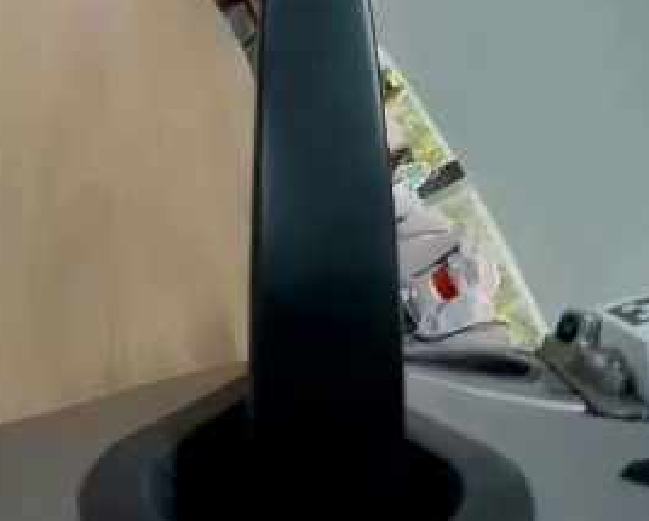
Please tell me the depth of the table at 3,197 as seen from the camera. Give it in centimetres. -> 15.8 cm
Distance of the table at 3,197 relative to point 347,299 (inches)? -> 7.9 in
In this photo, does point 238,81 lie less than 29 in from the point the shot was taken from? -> yes
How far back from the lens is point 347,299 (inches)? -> 2.9 in
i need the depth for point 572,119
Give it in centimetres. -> 109.6 cm
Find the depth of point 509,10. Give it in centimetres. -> 118.6 cm
